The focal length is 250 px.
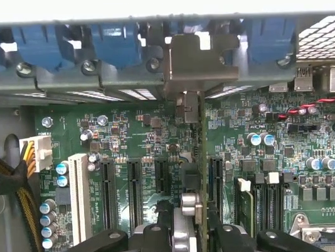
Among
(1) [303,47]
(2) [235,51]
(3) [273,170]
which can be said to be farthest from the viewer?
(3) [273,170]

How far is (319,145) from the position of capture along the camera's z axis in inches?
7.35

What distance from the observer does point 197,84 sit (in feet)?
0.282

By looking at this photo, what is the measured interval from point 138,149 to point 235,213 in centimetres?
8.9

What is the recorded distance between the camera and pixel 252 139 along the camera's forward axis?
0.589 ft

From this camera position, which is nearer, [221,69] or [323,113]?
[221,69]

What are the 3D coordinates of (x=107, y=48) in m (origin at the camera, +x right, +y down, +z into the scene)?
(-0.016, -0.020, 0.066)

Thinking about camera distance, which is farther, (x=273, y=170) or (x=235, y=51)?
(x=273, y=170)

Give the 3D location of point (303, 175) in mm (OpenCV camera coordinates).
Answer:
(105, 38, 188)

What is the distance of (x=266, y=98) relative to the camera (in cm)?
18.5

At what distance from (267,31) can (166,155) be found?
0.136m

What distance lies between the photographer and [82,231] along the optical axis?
179 mm

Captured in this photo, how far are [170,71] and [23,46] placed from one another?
40mm

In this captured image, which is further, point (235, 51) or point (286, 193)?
point (286, 193)

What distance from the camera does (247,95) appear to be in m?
0.184

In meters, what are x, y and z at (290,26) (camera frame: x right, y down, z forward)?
(0.031, -0.025, 0.061)

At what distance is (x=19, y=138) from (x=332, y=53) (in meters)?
0.210

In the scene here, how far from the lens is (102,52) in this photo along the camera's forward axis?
6.6 centimetres

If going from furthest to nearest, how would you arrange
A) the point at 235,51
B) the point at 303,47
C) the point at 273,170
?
the point at 273,170
the point at 303,47
the point at 235,51

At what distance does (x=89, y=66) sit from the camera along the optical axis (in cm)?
7.6

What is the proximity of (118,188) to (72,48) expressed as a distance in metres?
0.137

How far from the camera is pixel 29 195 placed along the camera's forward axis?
0.172 m

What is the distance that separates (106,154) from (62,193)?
0.043m
